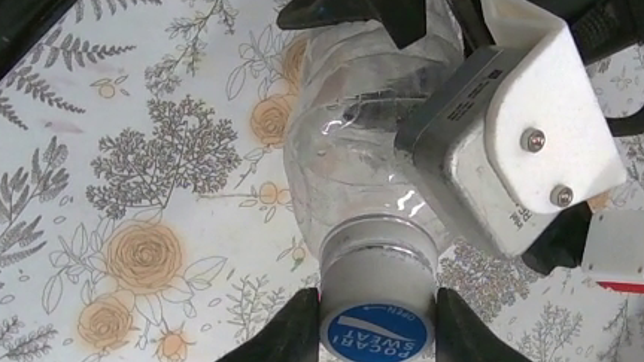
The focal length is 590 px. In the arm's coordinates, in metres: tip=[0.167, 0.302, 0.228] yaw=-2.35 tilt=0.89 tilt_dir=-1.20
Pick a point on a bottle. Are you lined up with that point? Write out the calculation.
Bottle: at (377, 240)
Where the gripper would land, going straight down: (378, 303)
Error right in the picture: about -0.002 m
Error up in the picture: about 0.016 m
Picture right, in the arm's axes = (cos(yaw), sin(yaw)) = (cos(-2.35), sin(-2.35)) = (-0.703, -0.711)
Picture up, in the arm's axes = (-sin(yaw), cos(yaw)) = (0.711, -0.703)
Move = error right * picture right + error up * picture up = -0.002 * (-0.703, -0.711) + 0.016 * (0.711, -0.703) = (0.013, -0.010) m
Target = tip + move = (0.167, 0.302) + (0.013, -0.010) = (0.180, 0.292) m
Distance to move = sqrt(0.013^2 + (-0.010)^2) = 0.016 m
Lined up (within 0.02 m)? 0.016 < 0.02, so yes
